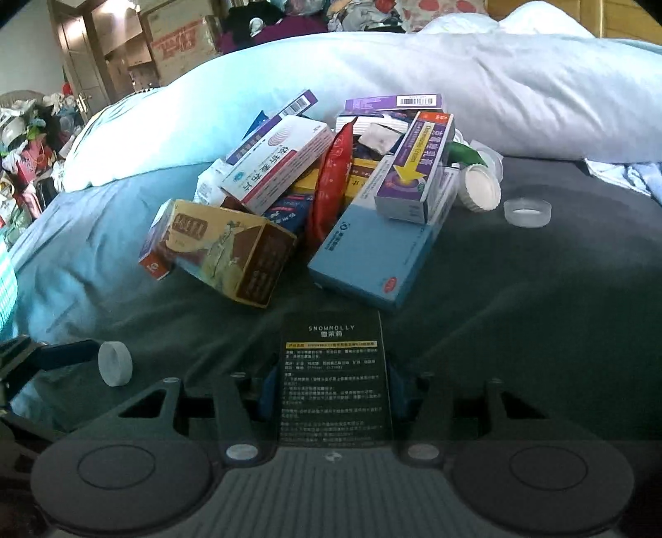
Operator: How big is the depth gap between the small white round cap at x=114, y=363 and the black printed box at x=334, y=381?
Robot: 66 millimetres
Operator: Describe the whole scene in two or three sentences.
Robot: A pile of small printed boxes, packets and round lids sits on a dark grey-green bed sheet, with a pale blue quilt bunched up behind it. A black gripper reaches in from the bottom of the view, with a black printed box between its parts. Clutter and a large cardboard box can be seen in the background.
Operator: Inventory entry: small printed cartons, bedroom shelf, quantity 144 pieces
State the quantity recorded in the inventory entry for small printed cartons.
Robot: The recorded quantity is 144 pieces.
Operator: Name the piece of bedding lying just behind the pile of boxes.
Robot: A pale blue quilt
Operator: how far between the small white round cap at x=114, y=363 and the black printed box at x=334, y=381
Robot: 166 millimetres
